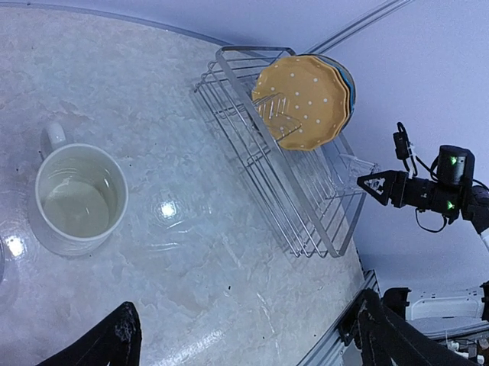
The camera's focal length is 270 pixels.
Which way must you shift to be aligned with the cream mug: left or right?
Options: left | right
left

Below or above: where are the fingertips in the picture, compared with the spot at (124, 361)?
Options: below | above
above

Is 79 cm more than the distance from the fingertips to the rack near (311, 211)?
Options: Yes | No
Yes

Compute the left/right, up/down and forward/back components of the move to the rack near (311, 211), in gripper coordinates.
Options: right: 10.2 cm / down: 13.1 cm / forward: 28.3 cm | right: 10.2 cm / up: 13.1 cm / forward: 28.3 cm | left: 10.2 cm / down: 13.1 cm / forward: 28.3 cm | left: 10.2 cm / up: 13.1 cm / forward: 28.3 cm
right: 10.2 cm / down: 13.1 cm / forward: 28.3 cm

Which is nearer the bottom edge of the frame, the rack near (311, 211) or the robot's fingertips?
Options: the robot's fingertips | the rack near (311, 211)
the robot's fingertips

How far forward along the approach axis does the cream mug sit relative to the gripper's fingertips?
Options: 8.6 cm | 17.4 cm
17.4 cm

